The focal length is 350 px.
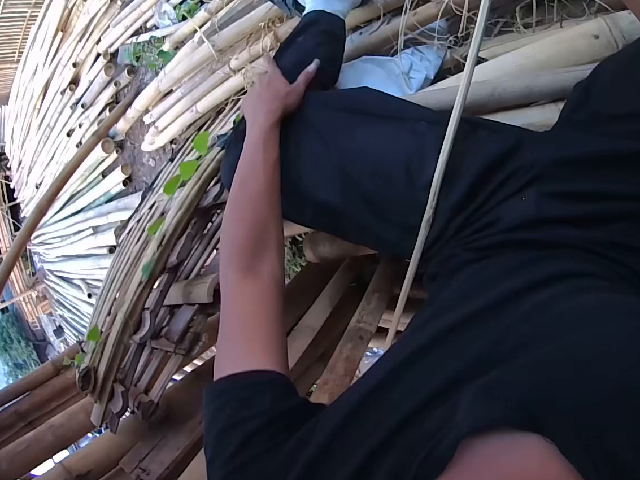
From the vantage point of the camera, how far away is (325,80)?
52.6 cm

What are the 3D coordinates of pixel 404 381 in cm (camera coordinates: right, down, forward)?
(5.0, 9.1, 20.3)

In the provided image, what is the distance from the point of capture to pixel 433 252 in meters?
0.419

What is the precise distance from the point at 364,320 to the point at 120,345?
1.332 ft

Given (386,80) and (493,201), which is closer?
(493,201)

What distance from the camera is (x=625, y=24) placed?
25.9cm

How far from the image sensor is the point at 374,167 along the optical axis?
1.380 feet

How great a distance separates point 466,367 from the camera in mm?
185

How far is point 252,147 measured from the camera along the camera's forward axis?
423 mm

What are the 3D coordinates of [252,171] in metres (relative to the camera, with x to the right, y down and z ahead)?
(-0.082, -0.079, 0.407)

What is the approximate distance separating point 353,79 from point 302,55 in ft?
0.549

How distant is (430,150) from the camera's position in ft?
1.297

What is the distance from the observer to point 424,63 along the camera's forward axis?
0.591 m

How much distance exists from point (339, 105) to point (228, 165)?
0.586 feet

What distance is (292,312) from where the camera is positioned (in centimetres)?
72.0

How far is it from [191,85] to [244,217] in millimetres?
923

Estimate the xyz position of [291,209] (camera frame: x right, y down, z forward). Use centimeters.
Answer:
(-4.0, -4.1, 48.0)

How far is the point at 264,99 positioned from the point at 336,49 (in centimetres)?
19.8

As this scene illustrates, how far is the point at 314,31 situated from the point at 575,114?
45.6 centimetres
